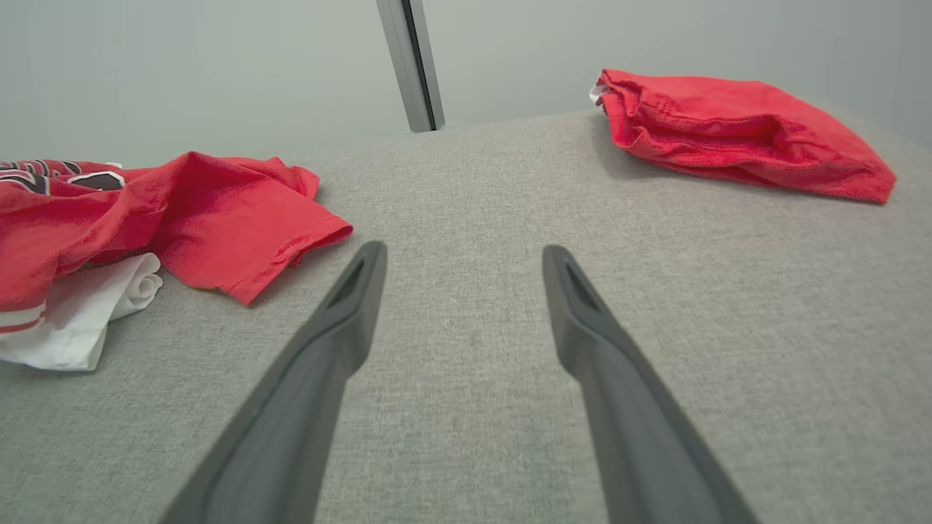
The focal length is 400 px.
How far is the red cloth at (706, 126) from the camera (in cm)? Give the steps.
Physical span ≈ 15.7 cm
Opposite edges: (603, 110), (874, 152)
Span in pixels = √((874 - 603)² + (152 - 110)²) = 274 px
Depth = focal length × physical span / span in pixels = 400 × 15.7 / 274 = 22.9 cm
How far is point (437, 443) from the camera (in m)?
0.148
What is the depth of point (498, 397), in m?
0.158
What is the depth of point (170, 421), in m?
0.172
